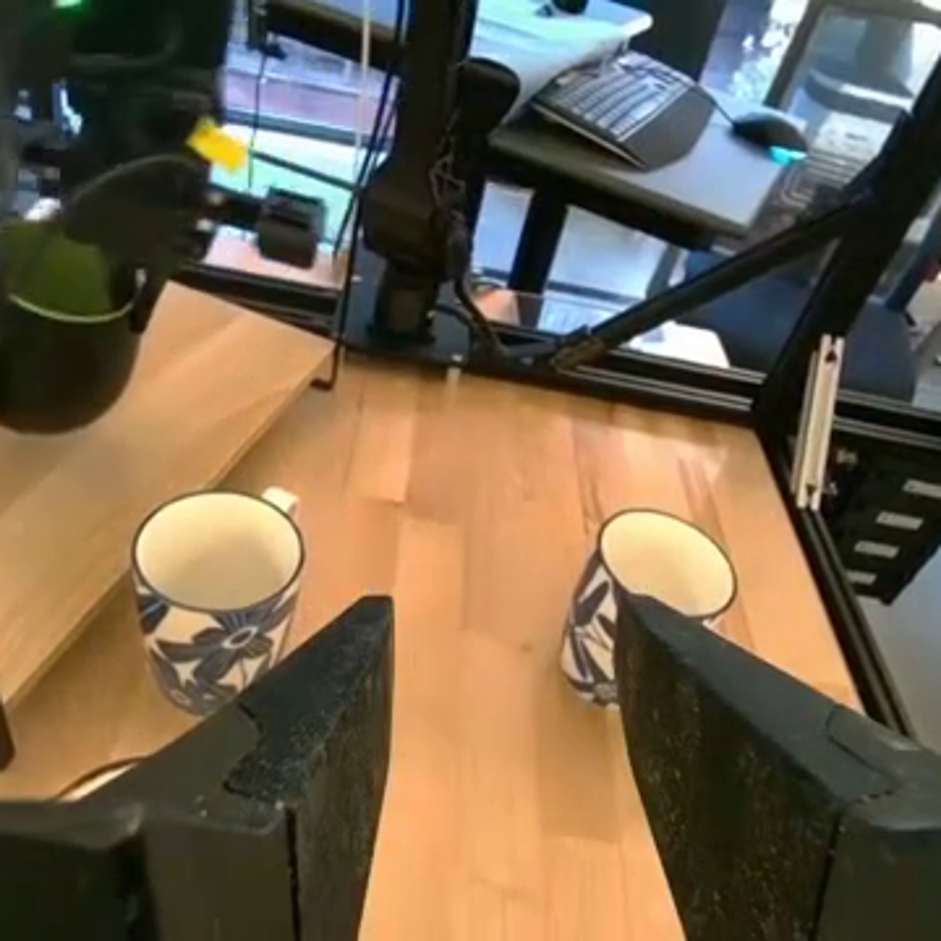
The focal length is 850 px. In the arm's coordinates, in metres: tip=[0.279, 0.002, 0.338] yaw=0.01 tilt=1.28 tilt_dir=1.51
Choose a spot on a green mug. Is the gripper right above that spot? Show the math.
Green mug: at (50, 330)
Where the gripper would land: below the image
Gap right in the image ≈ -0.173 m
Gap up in the image ≈ 0.317 m
Image right, in the arm's axes = (cos(yaw), sin(yaw)) = (cos(0.01), sin(0.01)) = (1.000, 0.010)
Image up, in the arm's axes = (-sin(yaw), cos(yaw)) = (-0.010, 1.000)
Move = gap right · image right + gap up · image up = -0.173 · (1.000, 0.010) + 0.317 · (-0.010, 1.000) = (-0.176, 0.315) m
Target = tip + move = (0.279, 0.002) + (-0.176, 0.315) = (0.103, 0.317) m
Distance to move = √((-0.176)² + 0.315²) = 0.361 m
Lined up (within 0.02 m)? 0.361 ≥ 0.02, so no
